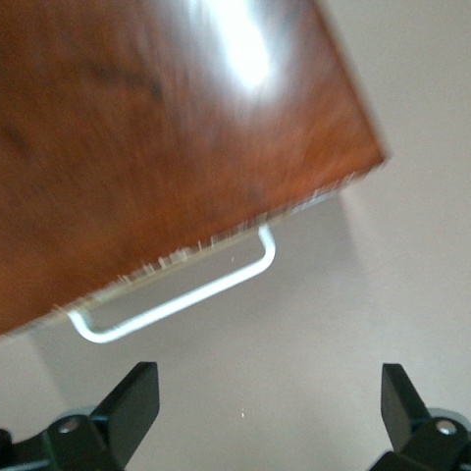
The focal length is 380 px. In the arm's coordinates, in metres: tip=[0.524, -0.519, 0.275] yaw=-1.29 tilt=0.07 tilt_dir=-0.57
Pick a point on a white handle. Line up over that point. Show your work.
White handle: pixel (254, 269)
Spot straight below the gripper: (271, 283)
Error right in the picture ≈ -0.019 m
Error up in the picture ≈ 0.017 m
Picture right, in the arm's axes = (cos(yaw), sin(yaw)) = (cos(-1.29), sin(-1.29)) = (0.277, -0.961)
Picture up, in the arm's axes = (-sin(yaw), cos(yaw)) = (0.961, 0.277)
Move = error right × picture right + error up × picture up = -0.019 × (0.277, -0.961) + 0.017 × (0.961, 0.277) = (0.011, 0.023) m
Goal = tip + move = (0.524, -0.519) + (0.011, 0.023) = (0.535, -0.496) m
Distance to move = √(0.011² + 0.023²) = 0.025 m
Lined up to begin with (within 0.02 m)? 0.025 ≥ 0.02, so no
